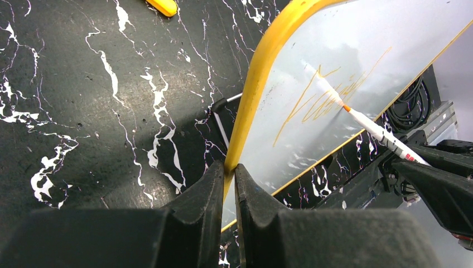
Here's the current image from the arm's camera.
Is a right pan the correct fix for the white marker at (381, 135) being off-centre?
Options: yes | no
yes

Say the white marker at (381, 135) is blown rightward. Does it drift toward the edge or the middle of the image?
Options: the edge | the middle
the edge

